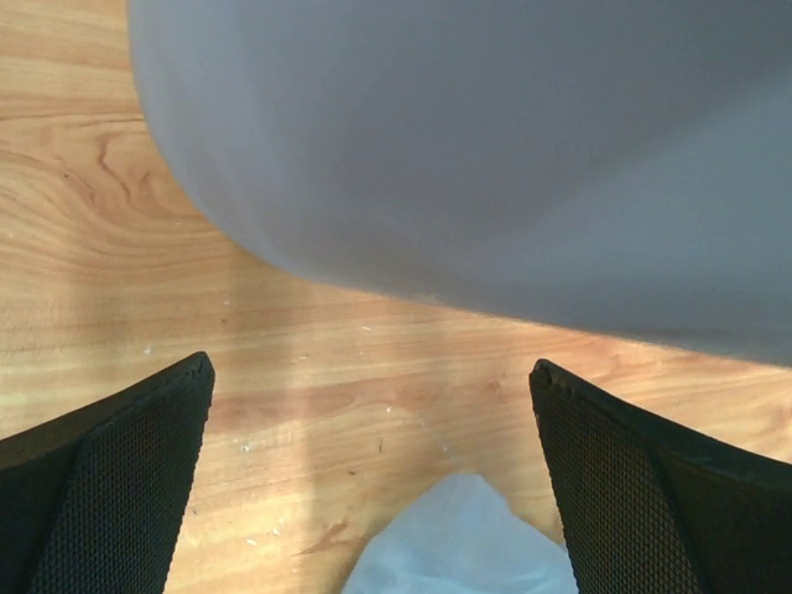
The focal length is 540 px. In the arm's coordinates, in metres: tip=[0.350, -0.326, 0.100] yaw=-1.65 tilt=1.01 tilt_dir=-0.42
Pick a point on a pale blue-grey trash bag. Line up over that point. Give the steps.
Pale blue-grey trash bag: at (458, 547)
Where the gripper would land: (274, 353)
Gap right in the picture ≈ 0.101 m
Gap up in the picture ≈ -0.100 m
Picture right, in the arm's axes = (cos(yaw), sin(yaw)) = (cos(-1.65), sin(-1.65)) = (-0.079, -0.997)
Picture up, in the arm's axes = (-sin(yaw), cos(yaw)) = (0.997, -0.079)
Move = gap right · picture right + gap up · picture up = 0.101 · (-0.079, -0.997) + (-0.100) · (0.997, -0.079) = (-0.108, -0.093) m
New position = tip + move = (0.350, -0.326) + (-0.108, -0.093) = (0.242, -0.419) m
Distance to move = √((-0.108)² + (-0.093)²) = 0.143 m
Lined up before moving (within 0.02 m)? 0.143 ≥ 0.02, so no
